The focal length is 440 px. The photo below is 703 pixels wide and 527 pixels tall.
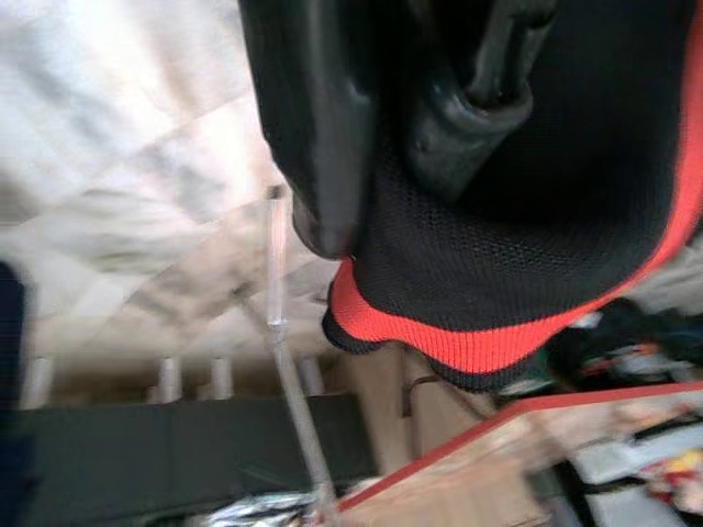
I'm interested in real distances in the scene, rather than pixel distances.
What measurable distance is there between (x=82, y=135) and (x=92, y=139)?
19 mm

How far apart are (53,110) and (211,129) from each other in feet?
0.962

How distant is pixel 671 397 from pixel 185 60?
1.185m

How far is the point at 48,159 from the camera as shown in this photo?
35.79 inches

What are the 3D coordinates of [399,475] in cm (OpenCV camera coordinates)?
(9.8, 41.2, 87.9)

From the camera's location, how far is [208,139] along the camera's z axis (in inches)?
38.12

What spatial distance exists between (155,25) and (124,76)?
0.116 metres

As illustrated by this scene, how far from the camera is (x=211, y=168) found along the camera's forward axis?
1030 mm

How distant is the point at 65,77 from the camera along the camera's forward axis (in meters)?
0.805

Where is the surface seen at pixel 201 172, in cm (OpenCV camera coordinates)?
(-35.1, -23.3, 103.2)

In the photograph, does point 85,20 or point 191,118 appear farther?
point 191,118

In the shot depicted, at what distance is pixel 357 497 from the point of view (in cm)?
92.5

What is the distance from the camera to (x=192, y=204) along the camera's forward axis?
110.3cm

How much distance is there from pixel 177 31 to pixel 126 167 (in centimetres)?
32.5

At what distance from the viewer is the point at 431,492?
114.4 centimetres

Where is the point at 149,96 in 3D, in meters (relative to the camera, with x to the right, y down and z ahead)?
(-0.398, -0.349, 0.865)

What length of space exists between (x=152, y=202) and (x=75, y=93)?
292mm

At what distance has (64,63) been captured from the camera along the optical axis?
0.789m

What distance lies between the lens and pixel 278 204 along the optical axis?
1096 mm
